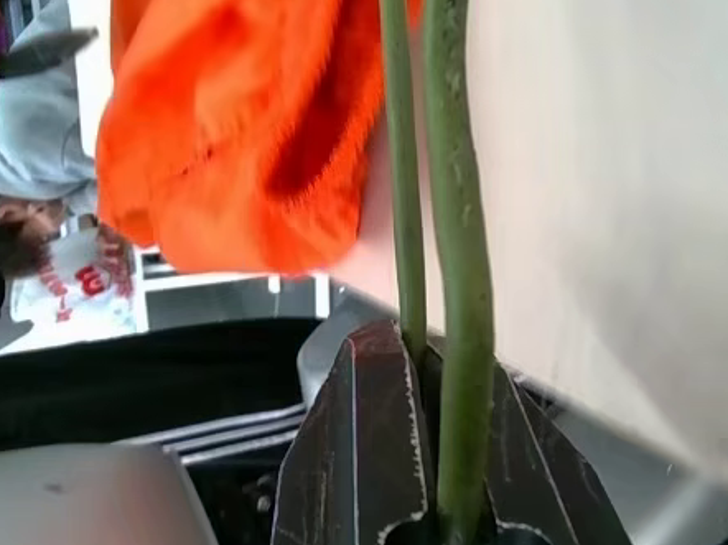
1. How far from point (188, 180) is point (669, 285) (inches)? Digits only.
8.0
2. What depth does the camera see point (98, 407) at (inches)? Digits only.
31.7
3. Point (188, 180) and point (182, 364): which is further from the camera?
point (182, 364)
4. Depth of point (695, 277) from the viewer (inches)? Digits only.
4.8
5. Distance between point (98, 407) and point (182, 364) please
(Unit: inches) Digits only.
4.5
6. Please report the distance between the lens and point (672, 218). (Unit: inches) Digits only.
4.9
